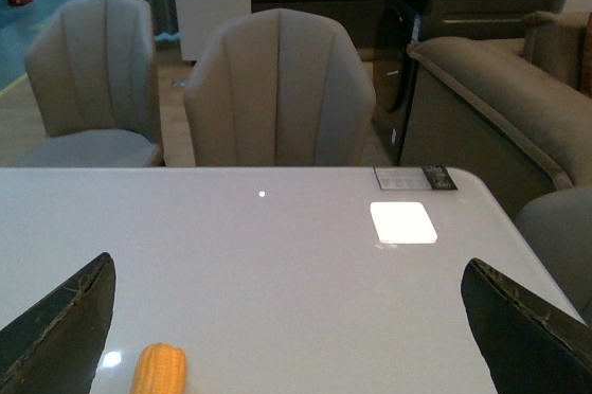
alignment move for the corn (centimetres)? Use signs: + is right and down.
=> [-9.9, 28.8]
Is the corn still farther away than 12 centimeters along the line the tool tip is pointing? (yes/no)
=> yes
